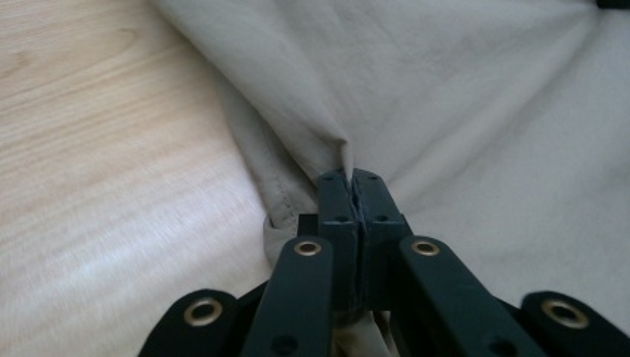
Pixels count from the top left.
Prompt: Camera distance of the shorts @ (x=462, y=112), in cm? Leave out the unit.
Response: 13.5

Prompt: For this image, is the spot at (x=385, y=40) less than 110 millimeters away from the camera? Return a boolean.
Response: false

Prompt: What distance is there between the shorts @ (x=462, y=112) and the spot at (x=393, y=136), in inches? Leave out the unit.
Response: 1.5

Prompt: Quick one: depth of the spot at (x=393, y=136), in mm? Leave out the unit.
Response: 120

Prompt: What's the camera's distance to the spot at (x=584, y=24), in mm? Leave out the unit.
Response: 178

